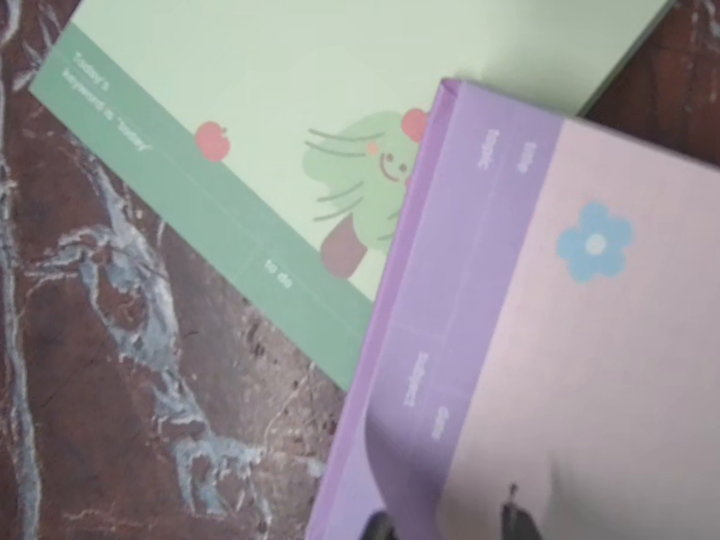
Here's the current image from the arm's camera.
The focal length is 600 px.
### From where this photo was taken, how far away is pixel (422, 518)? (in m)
0.106

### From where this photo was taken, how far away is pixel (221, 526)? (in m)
0.155

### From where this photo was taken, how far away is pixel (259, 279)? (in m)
0.126

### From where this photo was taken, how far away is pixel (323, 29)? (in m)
0.113

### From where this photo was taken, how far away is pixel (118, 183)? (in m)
0.149

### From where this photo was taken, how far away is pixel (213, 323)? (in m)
0.147

